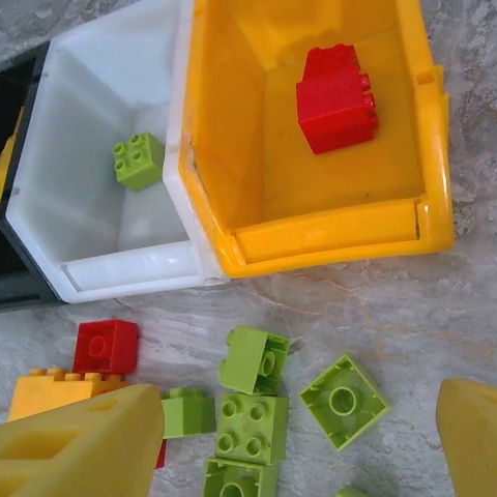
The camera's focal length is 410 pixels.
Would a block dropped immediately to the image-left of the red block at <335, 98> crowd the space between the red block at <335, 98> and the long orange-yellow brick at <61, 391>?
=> yes
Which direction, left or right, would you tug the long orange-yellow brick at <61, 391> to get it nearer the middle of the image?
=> right
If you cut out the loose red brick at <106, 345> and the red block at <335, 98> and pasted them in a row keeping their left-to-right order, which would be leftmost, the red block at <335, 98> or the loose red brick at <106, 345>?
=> the loose red brick
